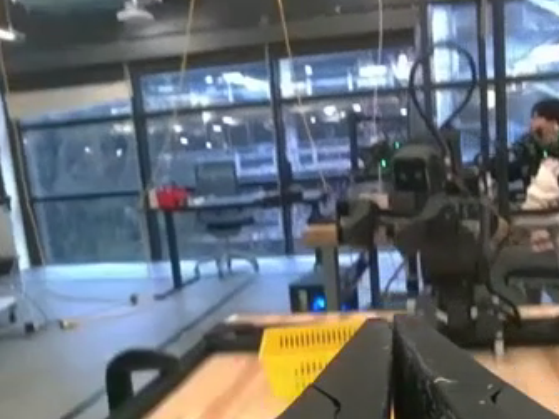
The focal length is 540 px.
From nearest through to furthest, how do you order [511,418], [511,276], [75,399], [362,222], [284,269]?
[511,418] < [362,222] < [511,276] < [75,399] < [284,269]

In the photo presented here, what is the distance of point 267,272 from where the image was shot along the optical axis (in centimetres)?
505.7

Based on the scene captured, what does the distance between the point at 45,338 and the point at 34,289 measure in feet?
4.579

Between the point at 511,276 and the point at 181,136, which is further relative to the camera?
the point at 181,136

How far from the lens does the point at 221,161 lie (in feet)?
16.072

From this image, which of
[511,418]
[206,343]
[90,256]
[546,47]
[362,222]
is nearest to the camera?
[511,418]

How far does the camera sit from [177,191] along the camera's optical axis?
5.039 meters

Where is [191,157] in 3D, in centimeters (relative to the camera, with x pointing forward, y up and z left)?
(497.3, 45.1, 76.3)

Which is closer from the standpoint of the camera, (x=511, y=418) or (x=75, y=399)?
(x=511, y=418)

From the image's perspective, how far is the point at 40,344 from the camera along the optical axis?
378.4 centimetres

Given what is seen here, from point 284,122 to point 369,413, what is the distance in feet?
15.380

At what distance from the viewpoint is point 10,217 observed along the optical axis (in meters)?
5.222

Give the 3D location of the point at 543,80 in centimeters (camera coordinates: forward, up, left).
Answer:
(419.3, 104.0, -212.5)

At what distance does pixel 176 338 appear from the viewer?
3.585m

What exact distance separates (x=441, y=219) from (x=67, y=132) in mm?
5243

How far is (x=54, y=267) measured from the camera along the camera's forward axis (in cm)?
548.1

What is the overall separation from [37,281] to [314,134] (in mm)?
2980

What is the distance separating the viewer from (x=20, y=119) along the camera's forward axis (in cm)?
542.0

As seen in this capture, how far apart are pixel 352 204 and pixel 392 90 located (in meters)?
3.971

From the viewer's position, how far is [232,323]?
0.942m

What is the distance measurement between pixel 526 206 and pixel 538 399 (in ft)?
5.385

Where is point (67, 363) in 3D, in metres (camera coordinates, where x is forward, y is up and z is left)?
(3.389, -0.939, 1.276)

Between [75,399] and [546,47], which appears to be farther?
[546,47]
